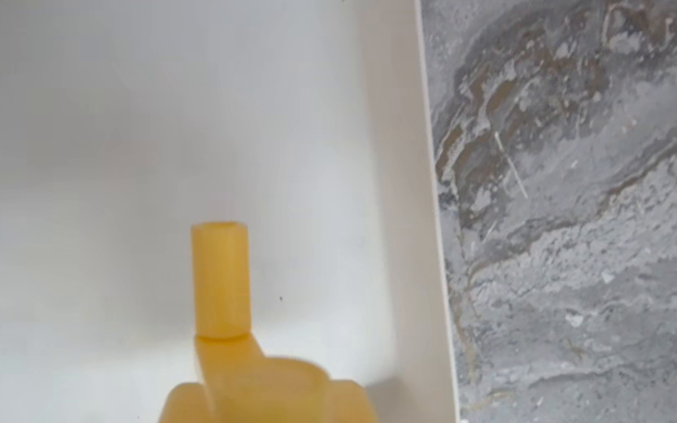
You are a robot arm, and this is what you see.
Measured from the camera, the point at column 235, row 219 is 20.1cm away.
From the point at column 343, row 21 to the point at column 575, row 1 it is 8.4cm.
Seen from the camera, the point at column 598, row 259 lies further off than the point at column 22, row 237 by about 3.8cm.
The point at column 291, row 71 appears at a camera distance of 20.5cm.
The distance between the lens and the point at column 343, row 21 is 20.8cm.
